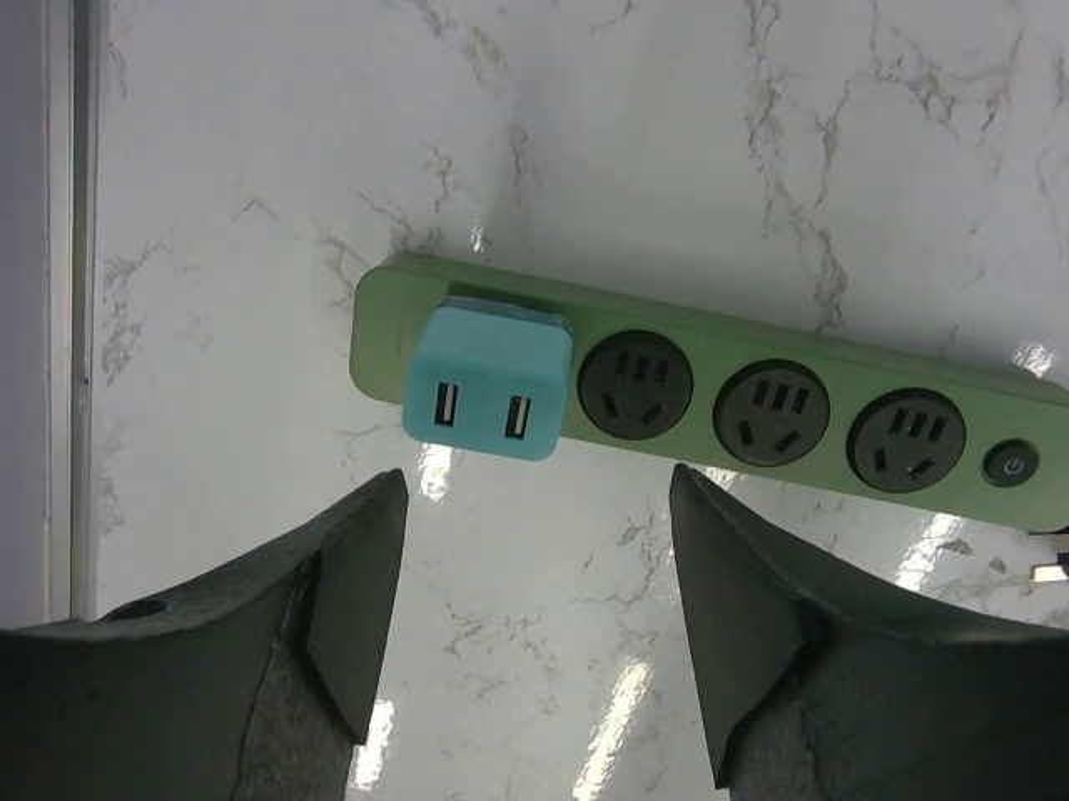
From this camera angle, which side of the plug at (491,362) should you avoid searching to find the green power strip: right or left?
Left
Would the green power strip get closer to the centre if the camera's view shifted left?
No
